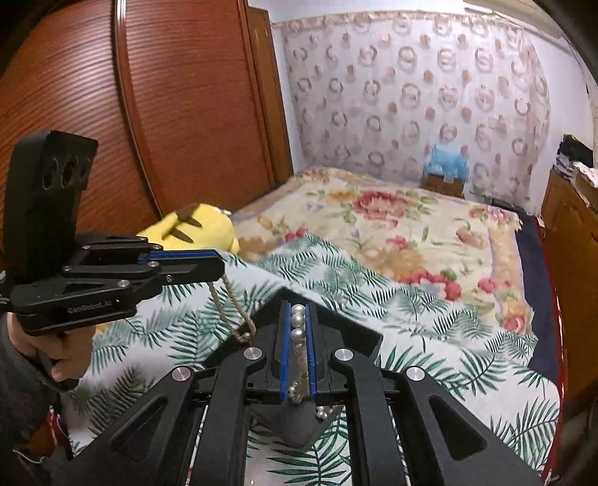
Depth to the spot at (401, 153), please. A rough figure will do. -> About 165cm.
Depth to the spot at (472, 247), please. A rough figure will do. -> About 72cm.
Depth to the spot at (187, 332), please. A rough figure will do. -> About 29cm.
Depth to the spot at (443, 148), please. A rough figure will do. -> About 143cm.
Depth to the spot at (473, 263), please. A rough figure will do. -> About 66cm.
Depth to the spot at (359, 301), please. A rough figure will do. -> About 54cm.
